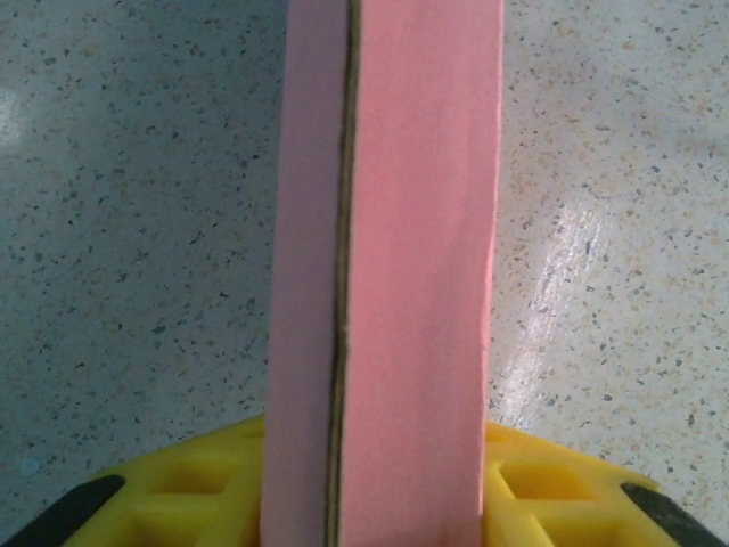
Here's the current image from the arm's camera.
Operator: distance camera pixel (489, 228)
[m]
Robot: ~0.060 m
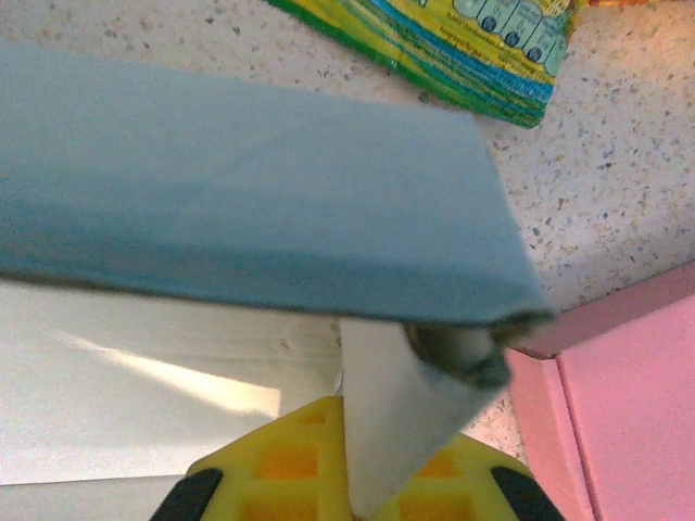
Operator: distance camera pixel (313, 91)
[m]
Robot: ~0.139 m
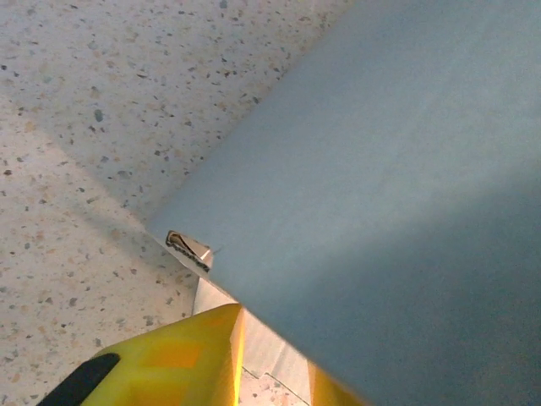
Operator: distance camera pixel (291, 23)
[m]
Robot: ~0.176 m
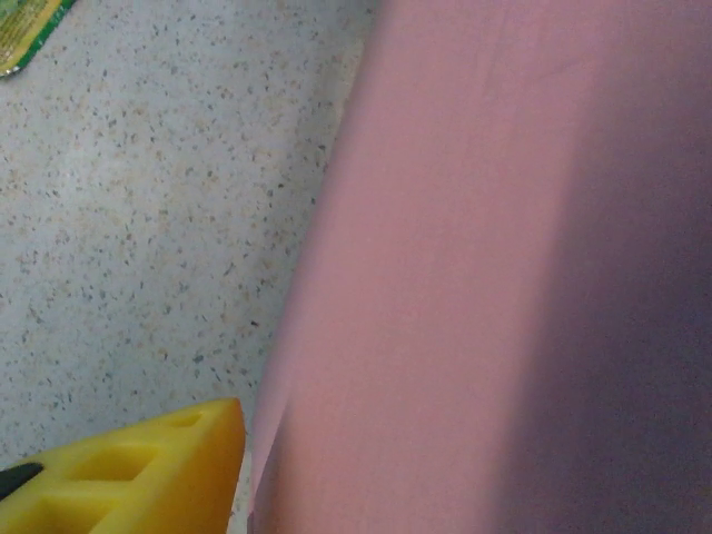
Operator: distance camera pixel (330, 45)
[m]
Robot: ~0.191 m
